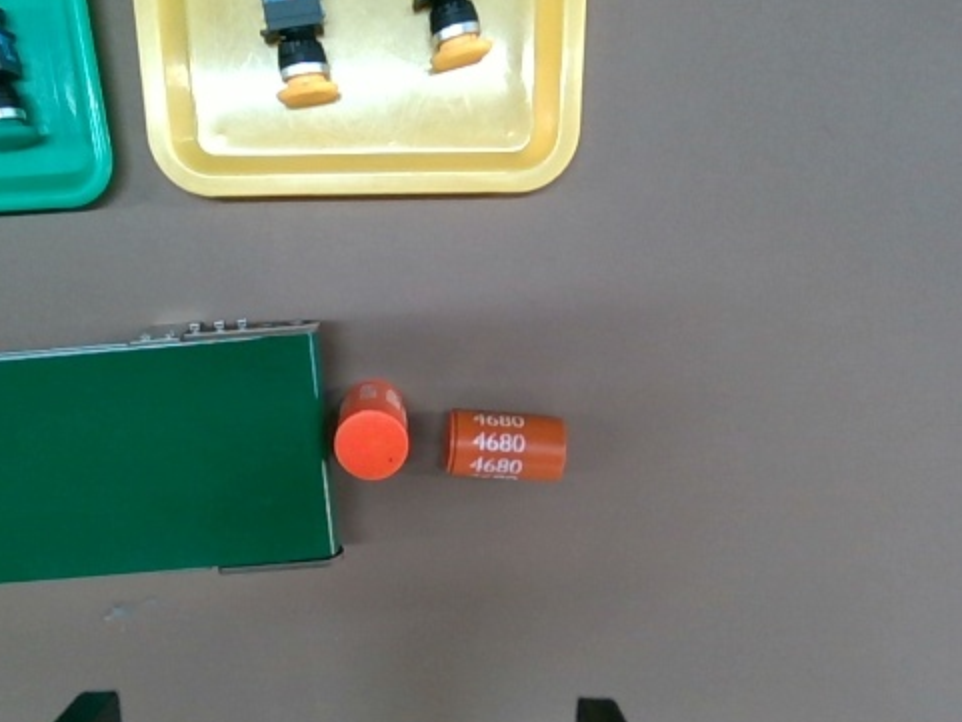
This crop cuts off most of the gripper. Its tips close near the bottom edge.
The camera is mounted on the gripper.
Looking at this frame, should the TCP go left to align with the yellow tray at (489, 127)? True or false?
False.

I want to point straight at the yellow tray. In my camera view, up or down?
Up, toward the yellow tray.

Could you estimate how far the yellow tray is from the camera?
About 501 millimetres from the camera.

